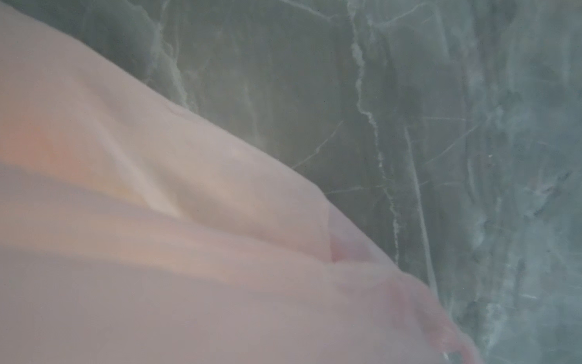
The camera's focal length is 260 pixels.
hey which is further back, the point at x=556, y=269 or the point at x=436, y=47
The point at x=556, y=269 is farther.
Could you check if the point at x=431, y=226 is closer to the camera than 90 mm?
no
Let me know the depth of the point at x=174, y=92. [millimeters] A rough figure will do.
About 121 mm from the camera.
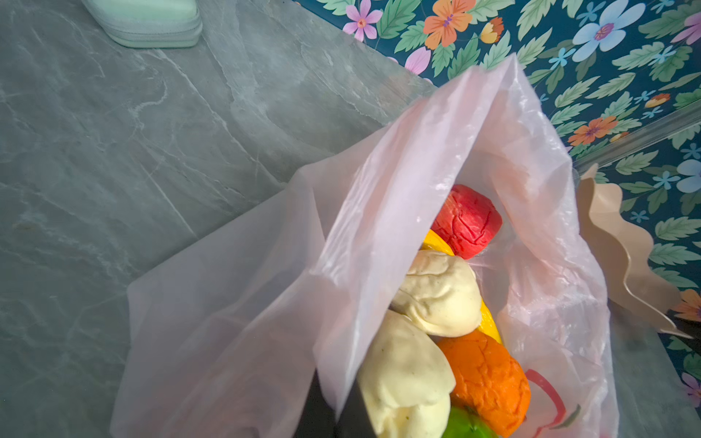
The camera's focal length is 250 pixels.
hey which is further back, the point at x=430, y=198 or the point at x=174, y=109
The point at x=174, y=109 is farther.
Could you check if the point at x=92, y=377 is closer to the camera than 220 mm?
yes
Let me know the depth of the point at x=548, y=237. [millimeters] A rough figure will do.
About 180 mm from the camera.
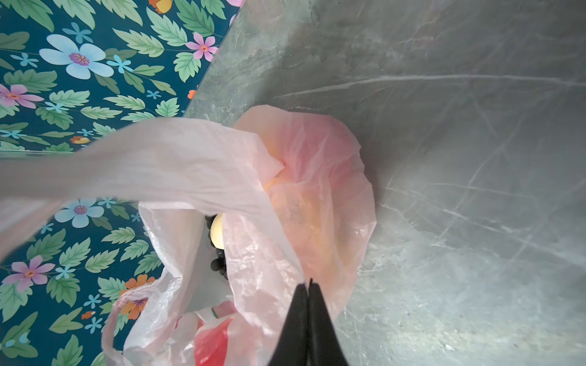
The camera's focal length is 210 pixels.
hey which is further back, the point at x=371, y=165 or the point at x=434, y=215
The point at x=371, y=165 is farther.
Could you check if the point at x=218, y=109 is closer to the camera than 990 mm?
yes
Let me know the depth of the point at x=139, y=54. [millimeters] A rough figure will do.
About 396 mm from the camera.
